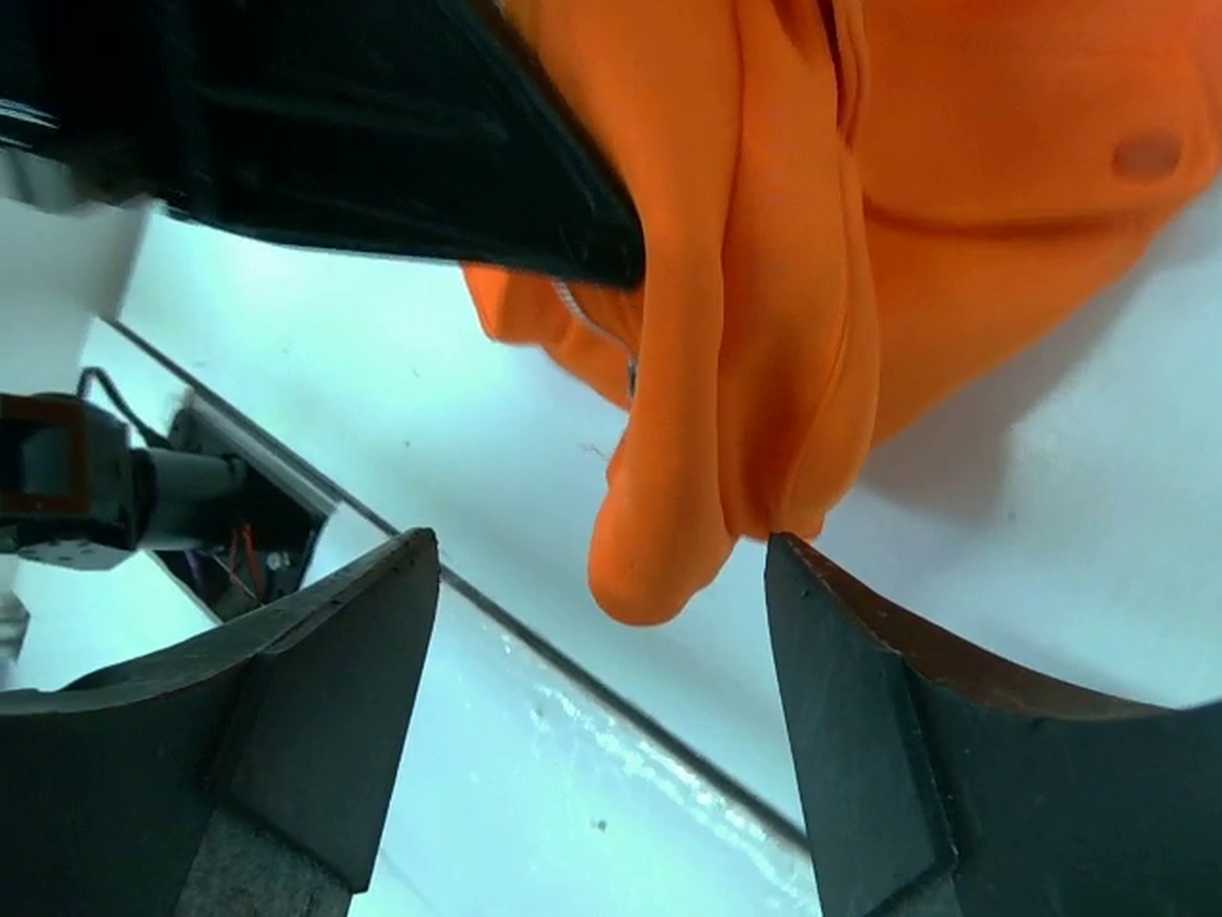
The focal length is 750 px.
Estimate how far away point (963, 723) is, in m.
0.06
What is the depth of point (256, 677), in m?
0.08
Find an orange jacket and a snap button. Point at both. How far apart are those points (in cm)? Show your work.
Orange jacket: pixel (884, 190), depth ≈ 23.1 cm
Snap button: pixel (1148, 157), depth ≈ 21.0 cm
Gap across the image ≈ 6.8 cm
Depth gap = 23.1 - 21.0 = 2.1 cm
Total distance = √(gap across the image² + depth gap²) = √(6.8² + 2.1²) = 7.1 cm
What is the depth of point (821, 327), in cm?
15.5
